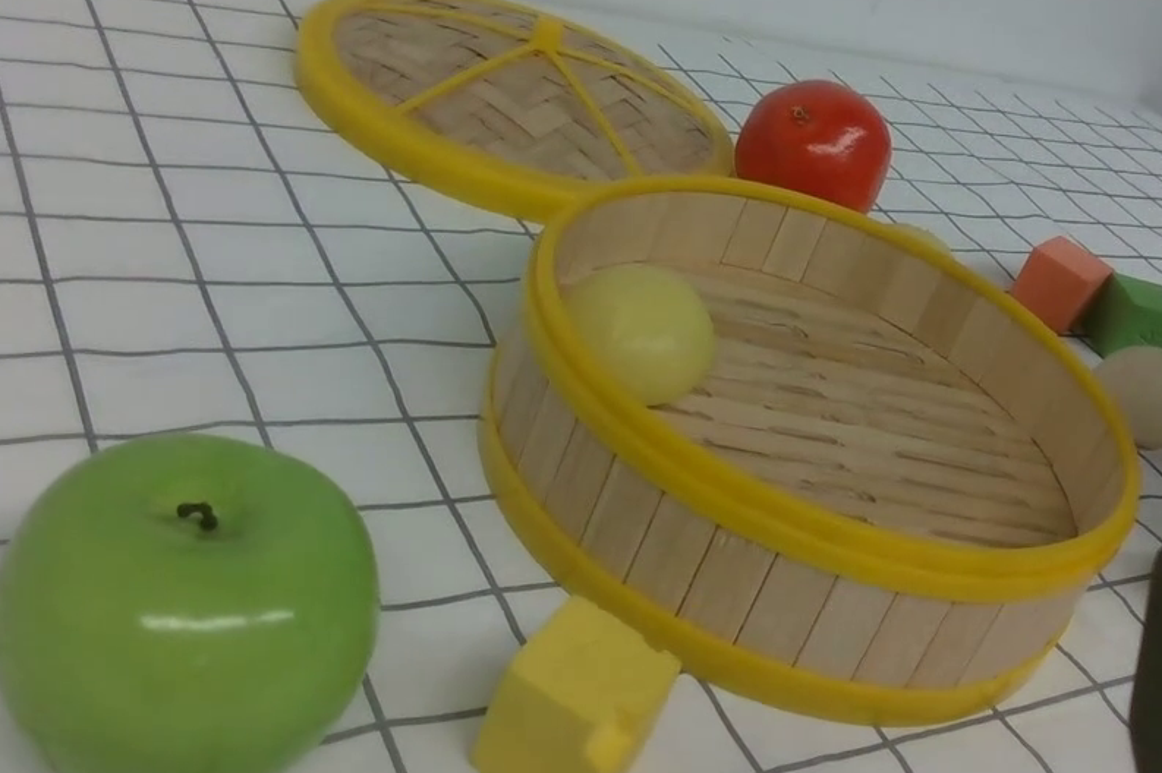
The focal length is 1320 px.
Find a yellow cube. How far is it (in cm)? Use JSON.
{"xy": [588, 680], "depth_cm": 32.3}
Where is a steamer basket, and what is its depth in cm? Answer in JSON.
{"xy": [841, 523], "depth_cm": 35.9}
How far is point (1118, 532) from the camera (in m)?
0.412
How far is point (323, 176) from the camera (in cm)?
54.2
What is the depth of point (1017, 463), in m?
0.487
